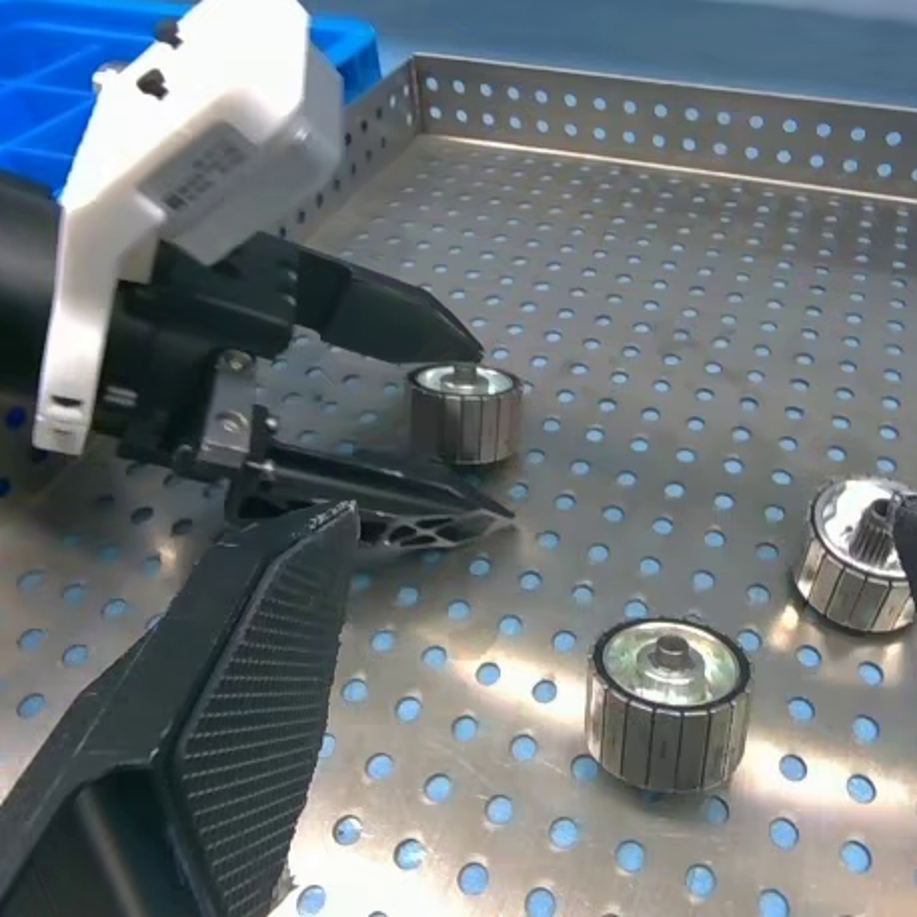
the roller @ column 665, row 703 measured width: 37 mm
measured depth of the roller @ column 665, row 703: 175 mm
